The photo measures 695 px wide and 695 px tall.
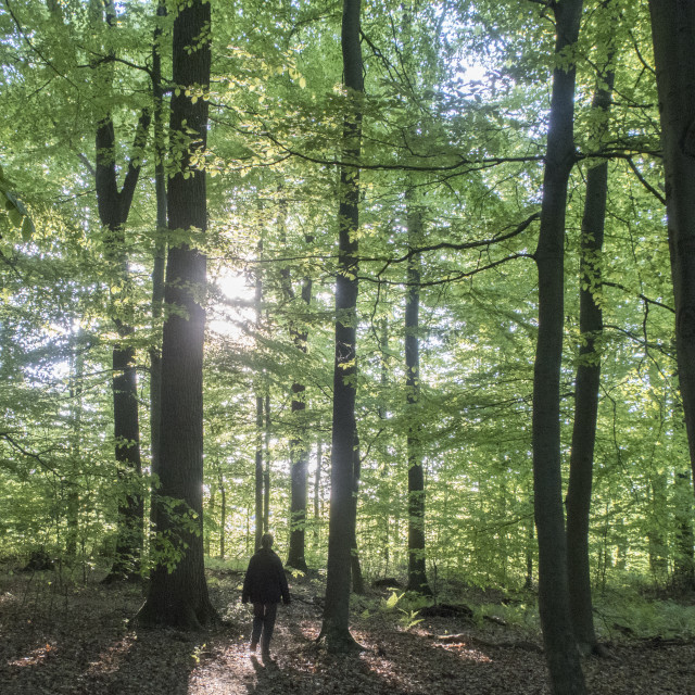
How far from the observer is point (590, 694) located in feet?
19.1

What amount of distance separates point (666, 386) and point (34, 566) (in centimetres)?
1423

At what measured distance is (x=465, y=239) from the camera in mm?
6965

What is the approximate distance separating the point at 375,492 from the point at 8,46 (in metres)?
11.6

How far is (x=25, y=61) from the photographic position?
8.31 m

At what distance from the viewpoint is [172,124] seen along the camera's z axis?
7.81 m

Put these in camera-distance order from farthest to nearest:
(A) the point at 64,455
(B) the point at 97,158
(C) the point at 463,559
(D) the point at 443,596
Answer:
(D) the point at 443,596, (B) the point at 97,158, (C) the point at 463,559, (A) the point at 64,455

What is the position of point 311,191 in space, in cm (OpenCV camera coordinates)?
(-43, -183, 614)

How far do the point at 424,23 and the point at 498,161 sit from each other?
5277mm

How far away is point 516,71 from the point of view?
557 centimetres

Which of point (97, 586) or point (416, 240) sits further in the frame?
point (97, 586)

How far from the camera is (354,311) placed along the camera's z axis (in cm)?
808

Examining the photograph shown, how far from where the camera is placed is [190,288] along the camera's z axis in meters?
7.62

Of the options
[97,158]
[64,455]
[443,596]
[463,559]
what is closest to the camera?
[64,455]

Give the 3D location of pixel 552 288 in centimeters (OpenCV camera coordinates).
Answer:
(195, -56, 498)

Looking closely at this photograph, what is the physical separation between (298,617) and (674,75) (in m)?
9.85

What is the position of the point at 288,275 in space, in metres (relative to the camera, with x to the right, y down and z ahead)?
(-1.18, -1.44, 10.41)

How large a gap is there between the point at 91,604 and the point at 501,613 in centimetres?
780

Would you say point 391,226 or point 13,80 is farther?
point 13,80

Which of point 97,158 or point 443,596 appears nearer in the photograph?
point 97,158

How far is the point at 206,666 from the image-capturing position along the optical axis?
6188 millimetres

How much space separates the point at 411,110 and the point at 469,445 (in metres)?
6.23

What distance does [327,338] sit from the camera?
17.8m
